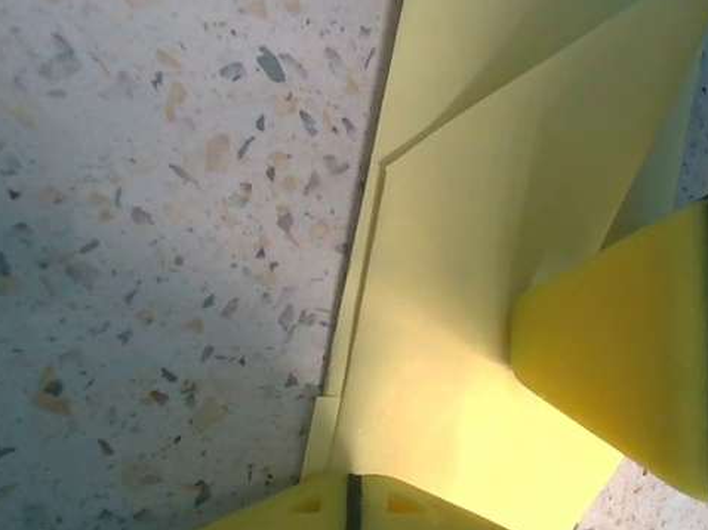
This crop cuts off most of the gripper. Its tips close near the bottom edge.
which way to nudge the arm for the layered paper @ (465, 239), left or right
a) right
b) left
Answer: a
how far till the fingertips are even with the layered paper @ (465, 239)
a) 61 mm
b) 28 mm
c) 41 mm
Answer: b
